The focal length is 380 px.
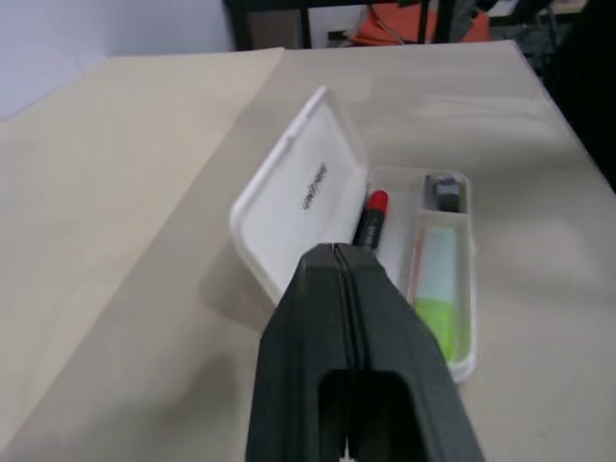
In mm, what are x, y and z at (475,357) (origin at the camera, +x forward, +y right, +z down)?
(202, 90, 67)

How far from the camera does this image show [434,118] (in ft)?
1.400

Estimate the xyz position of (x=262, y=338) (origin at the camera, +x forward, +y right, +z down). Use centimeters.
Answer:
(7.1, -0.8, 2.0)

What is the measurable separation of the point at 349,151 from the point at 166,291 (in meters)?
0.170

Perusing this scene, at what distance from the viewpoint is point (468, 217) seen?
28.0cm

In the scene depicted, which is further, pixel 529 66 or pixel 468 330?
pixel 529 66

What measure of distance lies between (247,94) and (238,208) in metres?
0.402

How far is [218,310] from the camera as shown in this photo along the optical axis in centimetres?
24.7

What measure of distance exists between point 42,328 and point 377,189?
266mm

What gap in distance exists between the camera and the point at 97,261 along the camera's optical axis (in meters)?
0.298

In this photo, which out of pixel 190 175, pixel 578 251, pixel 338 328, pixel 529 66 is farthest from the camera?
pixel 529 66

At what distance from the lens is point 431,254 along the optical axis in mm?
257

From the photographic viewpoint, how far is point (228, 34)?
1015mm

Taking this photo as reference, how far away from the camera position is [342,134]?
0.290 metres

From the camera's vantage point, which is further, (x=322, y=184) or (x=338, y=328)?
(x=322, y=184)

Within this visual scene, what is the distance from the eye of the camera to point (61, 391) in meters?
0.213

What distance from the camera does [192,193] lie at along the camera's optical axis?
35.9cm

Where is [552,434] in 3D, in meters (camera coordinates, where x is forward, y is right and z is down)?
(0.172, 0.112, 0.092)

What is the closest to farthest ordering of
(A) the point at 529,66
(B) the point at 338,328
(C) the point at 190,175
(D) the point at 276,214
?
(B) the point at 338,328, (D) the point at 276,214, (C) the point at 190,175, (A) the point at 529,66

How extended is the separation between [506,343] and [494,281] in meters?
0.046

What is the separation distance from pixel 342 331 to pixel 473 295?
194mm

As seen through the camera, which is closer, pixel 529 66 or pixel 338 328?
pixel 338 328

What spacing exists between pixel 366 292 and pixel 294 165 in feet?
0.526
